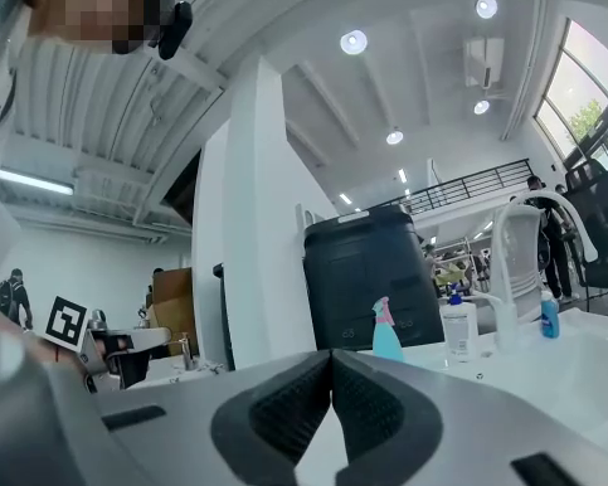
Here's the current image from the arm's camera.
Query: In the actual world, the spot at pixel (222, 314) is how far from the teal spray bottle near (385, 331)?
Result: 111 centimetres
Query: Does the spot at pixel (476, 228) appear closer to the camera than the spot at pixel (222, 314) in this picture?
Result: no
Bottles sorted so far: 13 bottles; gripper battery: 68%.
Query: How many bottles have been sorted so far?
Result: So far, 13 bottles have been sorted.
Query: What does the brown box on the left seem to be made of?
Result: Cardboard
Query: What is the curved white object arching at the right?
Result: It looks like a tall faucet over the sink.
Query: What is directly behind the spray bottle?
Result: A large black bin-like container
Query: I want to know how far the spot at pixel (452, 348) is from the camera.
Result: 33 centimetres
